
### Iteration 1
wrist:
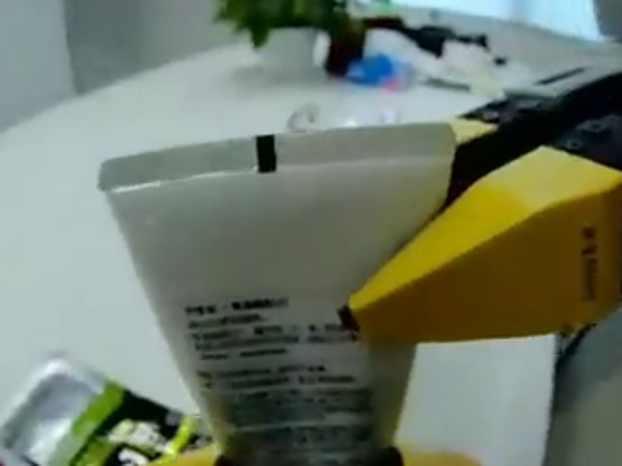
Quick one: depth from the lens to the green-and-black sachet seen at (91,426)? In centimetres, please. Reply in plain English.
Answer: The camera is separated from the green-and-black sachet seen at (91,426) by 20.1 cm.

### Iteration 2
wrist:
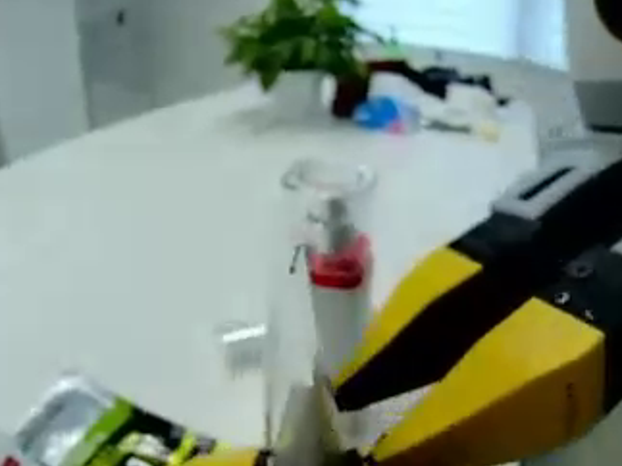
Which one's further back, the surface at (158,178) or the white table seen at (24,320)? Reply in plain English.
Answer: Of the surface at (158,178) and the white table seen at (24,320), the one with the larger depth is the surface at (158,178).
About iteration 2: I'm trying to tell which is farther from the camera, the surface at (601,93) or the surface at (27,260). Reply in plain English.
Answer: Of the pair the surface at (601,93) and the surface at (27,260), the one farther out is the surface at (27,260).
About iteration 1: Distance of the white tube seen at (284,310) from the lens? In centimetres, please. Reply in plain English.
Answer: The picture puts the white tube seen at (284,310) at a depth of 6.5 cm.
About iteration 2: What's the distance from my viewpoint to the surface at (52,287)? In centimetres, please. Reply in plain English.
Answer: From the lens, the surface at (52,287) is about 37.8 cm away.
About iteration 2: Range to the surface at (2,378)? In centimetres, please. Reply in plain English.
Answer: As far as I can tell, the surface at (2,378) is 26.0 cm from the camera.
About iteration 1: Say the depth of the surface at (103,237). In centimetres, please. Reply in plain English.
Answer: The z-distance from the camera to the surface at (103,237) is 38.1 cm.
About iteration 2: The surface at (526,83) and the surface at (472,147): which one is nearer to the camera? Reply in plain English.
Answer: Weighing the surface at (526,83) against the surface at (472,147) for camera distance, the nearer is the surface at (472,147).
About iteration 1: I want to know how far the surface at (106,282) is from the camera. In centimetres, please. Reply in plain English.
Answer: The surface at (106,282) sits 32.2 cm from the camera.
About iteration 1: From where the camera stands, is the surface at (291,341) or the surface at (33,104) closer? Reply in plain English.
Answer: Between the surface at (33,104) and the surface at (291,341), the nearer to the camera turns out to be the surface at (291,341).
